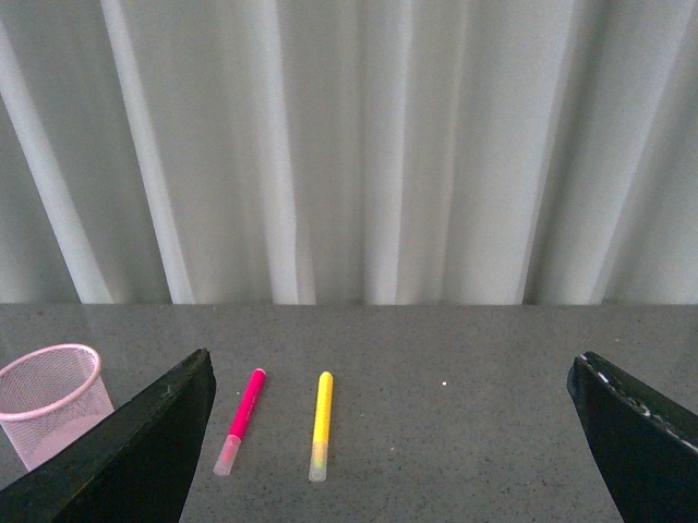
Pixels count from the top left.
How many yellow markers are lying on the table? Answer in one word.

One

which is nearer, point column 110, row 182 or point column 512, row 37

point column 512, row 37

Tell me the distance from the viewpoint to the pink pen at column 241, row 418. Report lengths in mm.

449

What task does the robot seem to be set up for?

Probably putting markers into a holder

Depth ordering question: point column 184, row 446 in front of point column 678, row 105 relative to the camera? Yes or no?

Yes

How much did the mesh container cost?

Can't tell from the photo

